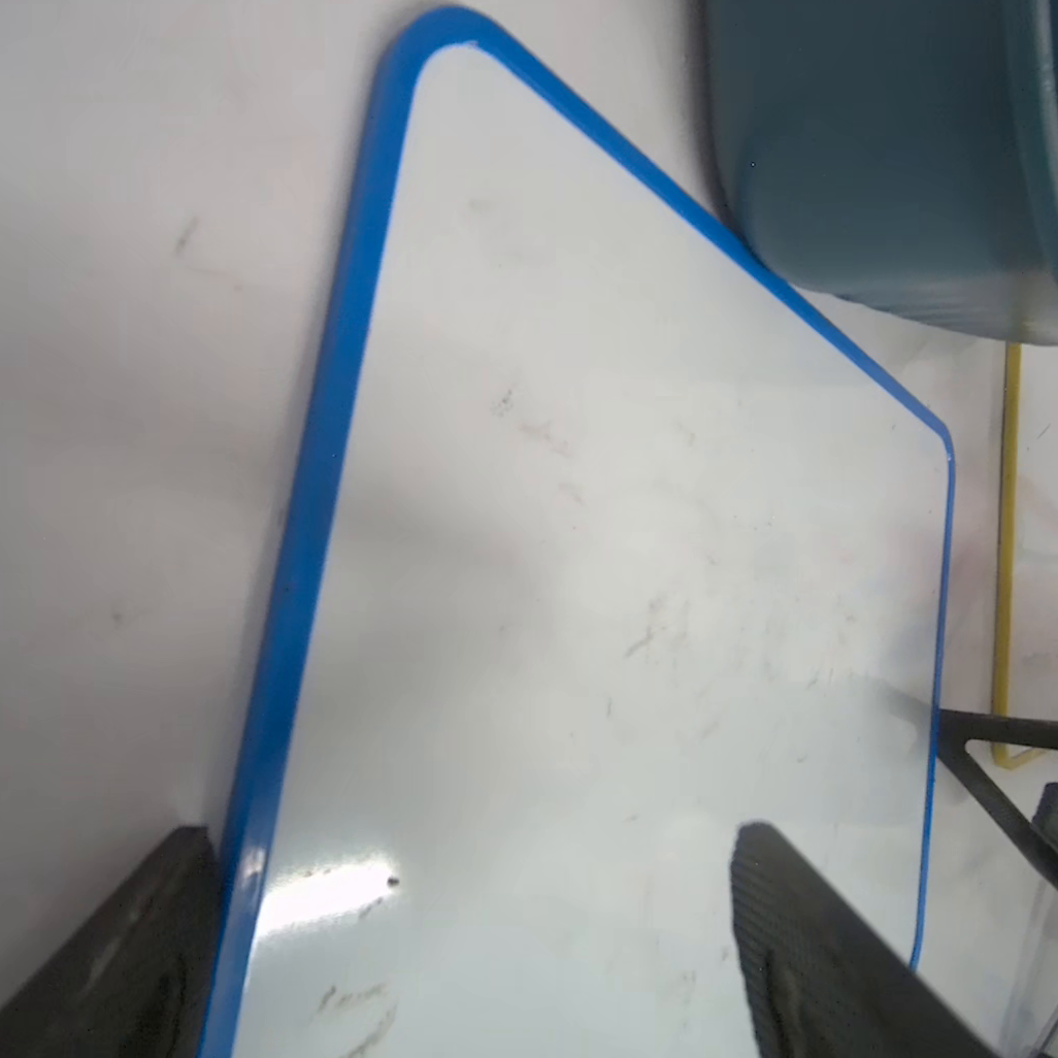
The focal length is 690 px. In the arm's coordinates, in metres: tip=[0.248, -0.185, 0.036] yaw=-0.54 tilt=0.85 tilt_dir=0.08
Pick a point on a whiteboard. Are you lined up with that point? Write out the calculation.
Whiteboard: pixel (603, 634)
Going straight down, the gripper lands at: (374, 799)
Error right in the image ~ 0.058 m
Error up in the image ~ 0.017 m
Image right, in the arm's axes = (cos(yaw), sin(yaw)) = (cos(-0.54), sin(-0.54)) = (0.858, -0.514)
Image up, in the arm's axes = (-sin(yaw), cos(yaw)) = (0.514, 0.858)
Move = error right * image right + error up * image up = 0.058 * (0.858, -0.514) + 0.017 * (0.514, 0.858) = (0.059, -0.015) m
New position = tip + move = (0.248, -0.185) + (0.059, -0.015) = (0.307, -0.200) m
Distance to move = sqrt(0.059**2 + (-0.015)**2) = 0.061 m
Lined up (within 0.02 m)? 0.061 >= 0.02, so no
